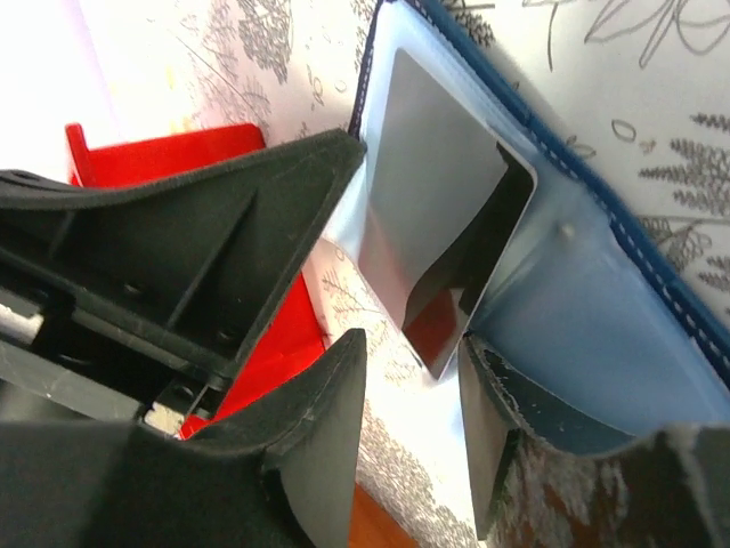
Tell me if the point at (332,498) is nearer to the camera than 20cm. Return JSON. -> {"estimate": true}
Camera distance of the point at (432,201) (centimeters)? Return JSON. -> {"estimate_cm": 13.9}
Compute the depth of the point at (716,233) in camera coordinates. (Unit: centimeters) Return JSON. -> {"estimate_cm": 8.1}
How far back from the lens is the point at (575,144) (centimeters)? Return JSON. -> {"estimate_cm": 10.0}
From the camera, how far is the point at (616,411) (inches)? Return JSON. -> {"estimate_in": 4.4}
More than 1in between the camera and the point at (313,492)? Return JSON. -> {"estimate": true}
